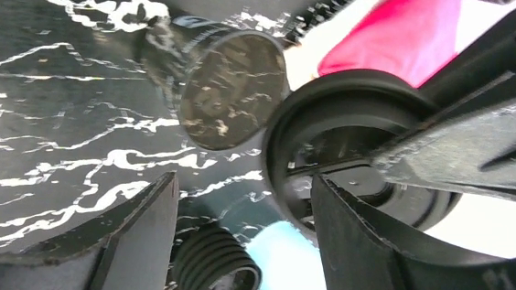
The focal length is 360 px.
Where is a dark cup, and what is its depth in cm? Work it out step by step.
Pixel: (218, 73)
Opposite edges: (195, 143), (224, 25)
Span in pixels = √((224 - 195)² + (143 - 25)²) = 122 px
Actual span ≈ 7.7 cm
Depth = focal length × actual span / span in pixels = 360 × 7.7 / 122 = 22.7 cm
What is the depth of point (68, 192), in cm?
30.5
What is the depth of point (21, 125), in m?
0.256
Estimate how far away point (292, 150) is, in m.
0.157
